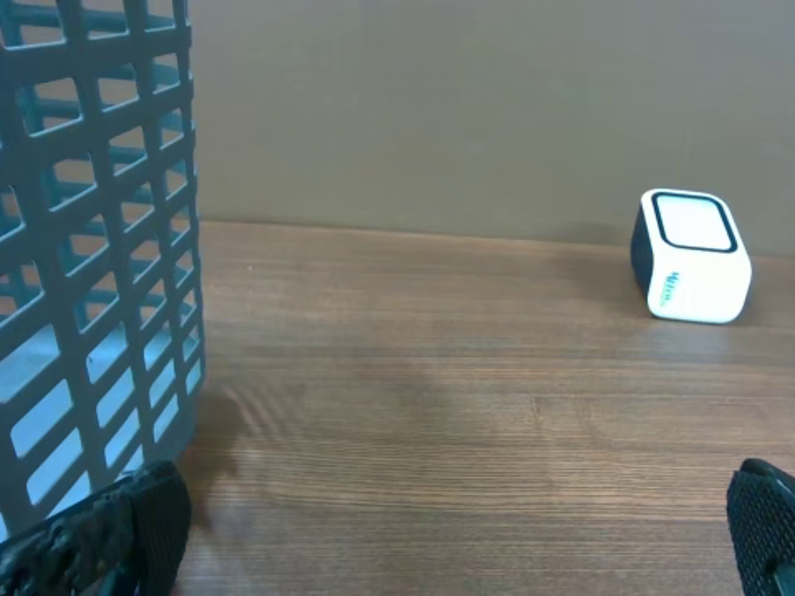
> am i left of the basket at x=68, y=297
no
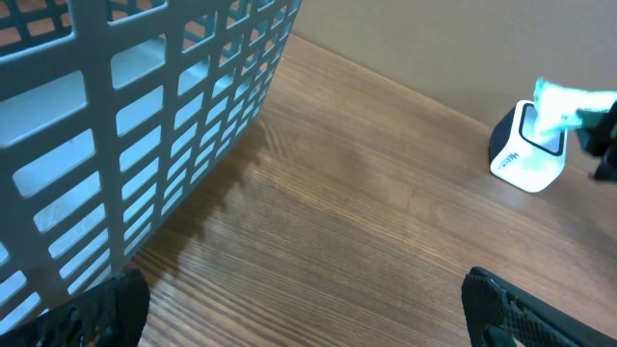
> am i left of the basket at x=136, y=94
no
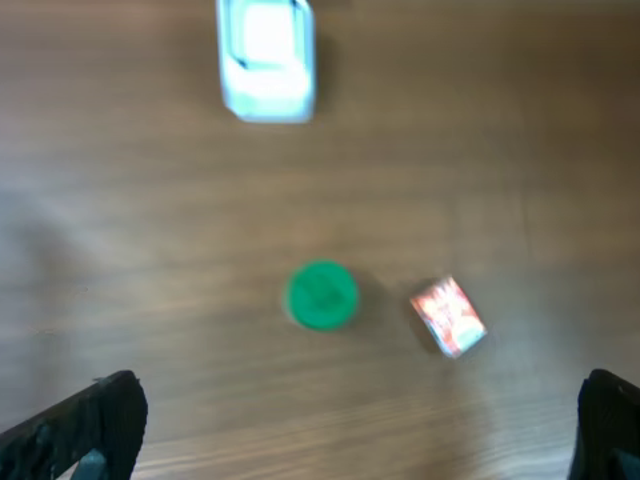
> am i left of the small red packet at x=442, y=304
yes
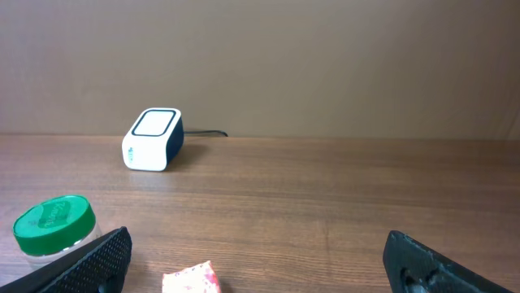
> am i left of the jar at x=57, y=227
no
